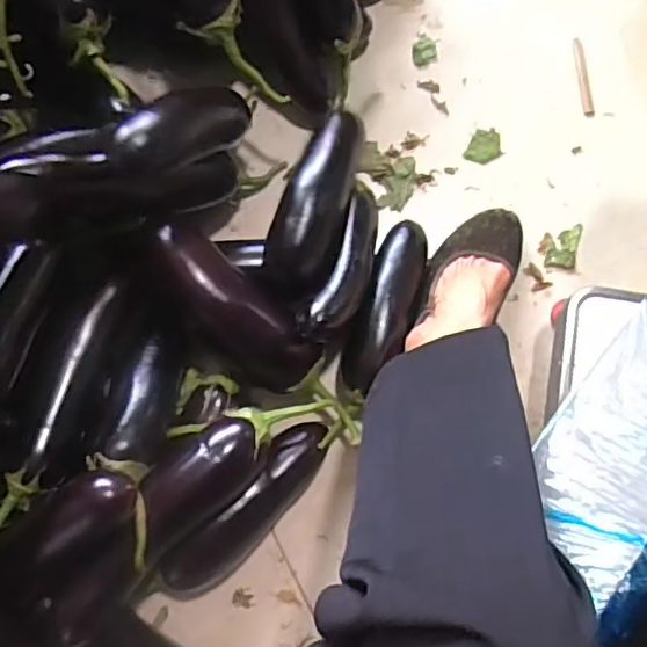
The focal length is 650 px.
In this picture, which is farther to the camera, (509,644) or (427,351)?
(427,351)

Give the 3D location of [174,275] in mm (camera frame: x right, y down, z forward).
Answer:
(-140, -45, 611)

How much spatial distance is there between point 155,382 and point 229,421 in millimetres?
78

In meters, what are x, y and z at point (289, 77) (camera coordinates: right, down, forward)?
(-0.036, -0.258, 0.682)

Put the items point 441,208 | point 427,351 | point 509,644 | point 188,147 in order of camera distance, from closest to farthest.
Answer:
point 509,644
point 427,351
point 188,147
point 441,208

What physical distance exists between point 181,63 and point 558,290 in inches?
18.91

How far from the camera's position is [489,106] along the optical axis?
2.368 feet

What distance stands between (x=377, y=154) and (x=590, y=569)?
48.2 cm

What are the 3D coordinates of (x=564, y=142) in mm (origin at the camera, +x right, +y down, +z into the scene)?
(264, -199, 715)

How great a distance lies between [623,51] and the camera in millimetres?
725

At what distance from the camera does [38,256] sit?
56.8cm

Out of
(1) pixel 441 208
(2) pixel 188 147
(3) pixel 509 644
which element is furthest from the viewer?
(1) pixel 441 208

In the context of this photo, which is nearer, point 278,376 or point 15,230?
point 15,230

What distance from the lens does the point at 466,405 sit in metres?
0.410

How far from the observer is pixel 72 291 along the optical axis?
636 mm

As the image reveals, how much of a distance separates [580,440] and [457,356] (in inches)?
4.14

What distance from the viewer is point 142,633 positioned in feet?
1.991

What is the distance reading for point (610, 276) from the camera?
689 millimetres

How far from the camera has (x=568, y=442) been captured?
0.413m

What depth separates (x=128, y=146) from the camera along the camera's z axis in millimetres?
524

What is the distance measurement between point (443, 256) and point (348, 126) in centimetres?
16.5

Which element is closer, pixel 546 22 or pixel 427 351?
pixel 427 351

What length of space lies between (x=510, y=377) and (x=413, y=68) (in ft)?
1.407
